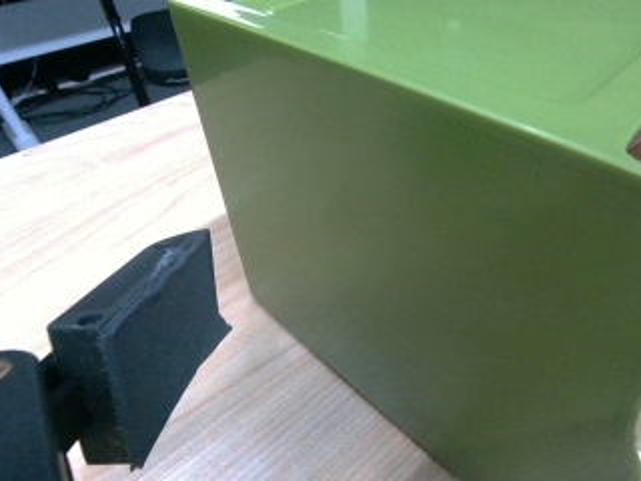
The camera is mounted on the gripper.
Please tell me the depth of pixel 1,329 as seen from the camera. Roughly is fine. Don't use digits.
Twenty-one centimetres.

What's the depth of pixel 535,425 in this frame? Roughly is fine. Don't use digits.
Nine centimetres.

distance from camera to pixel 217,213? Roughly is fine. Don't use digits.
Twenty-six centimetres.

Estimate how far pixel 535,425 lies from pixel 135,397 in the physical scene. Roughly is fine. Don't use digits.
Eight centimetres.

Please tell me the depth of pixel 135,397 as seen from the camera. Roughly is fine. Don't use digits.
Seven centimetres.

Pixel 293,385 — depth? Roughly is fine. Don't use digits.
Seventeen centimetres.

